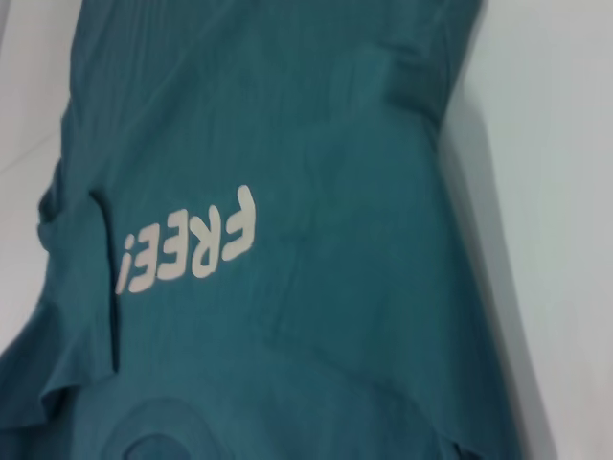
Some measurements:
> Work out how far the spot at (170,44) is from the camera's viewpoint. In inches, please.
It's about 21.2 inches away.
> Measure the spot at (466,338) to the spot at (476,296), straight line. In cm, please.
About 1.9 centimetres apart.
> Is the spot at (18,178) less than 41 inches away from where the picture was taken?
yes
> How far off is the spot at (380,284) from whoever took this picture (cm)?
Around 28.9 centimetres.
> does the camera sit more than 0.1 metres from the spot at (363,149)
yes
